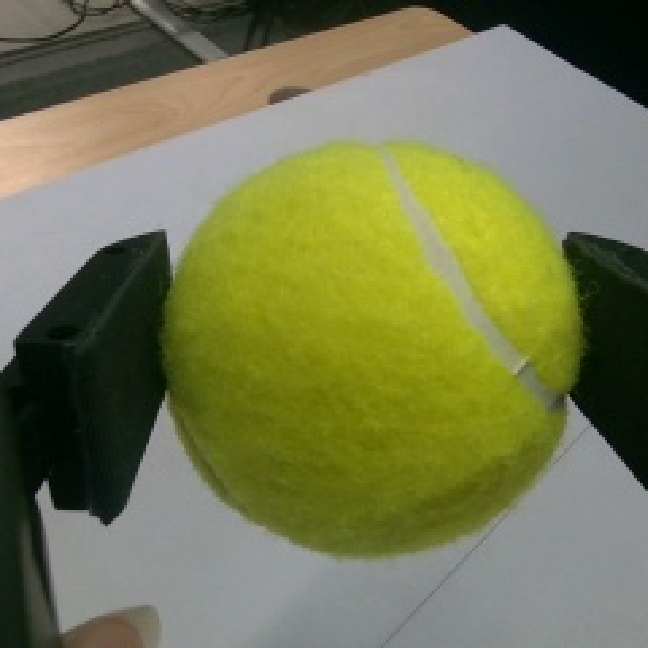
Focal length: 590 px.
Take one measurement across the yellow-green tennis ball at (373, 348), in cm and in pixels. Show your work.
Physical size ≈ 6.5 cm
Opposite edges: (168, 299), (564, 395)
Size in the image = √((564 - 168)² + (395 - 299)²) = 407 px
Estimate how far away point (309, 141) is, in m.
0.400
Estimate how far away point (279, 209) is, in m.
0.087
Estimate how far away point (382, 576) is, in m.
0.229
